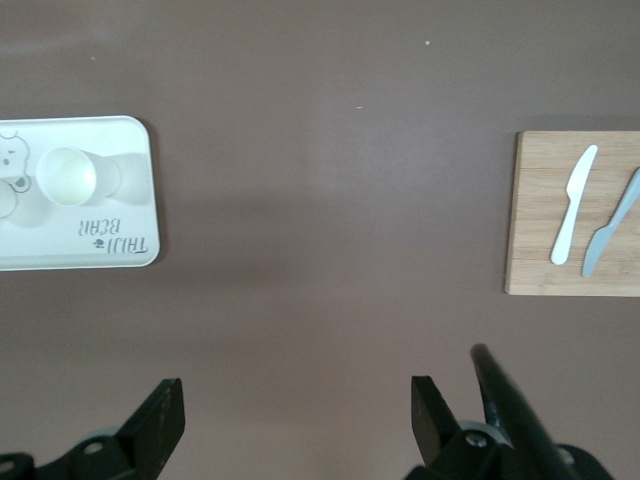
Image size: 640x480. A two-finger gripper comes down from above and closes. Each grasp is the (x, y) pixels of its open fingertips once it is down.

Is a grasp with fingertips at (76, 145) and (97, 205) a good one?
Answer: Yes

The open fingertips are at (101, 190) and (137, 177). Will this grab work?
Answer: No

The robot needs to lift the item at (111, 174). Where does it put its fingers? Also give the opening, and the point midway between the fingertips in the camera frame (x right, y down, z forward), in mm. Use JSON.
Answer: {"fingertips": [[83, 143], [88, 208]], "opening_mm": 90, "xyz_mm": [-332, -91, 539]}

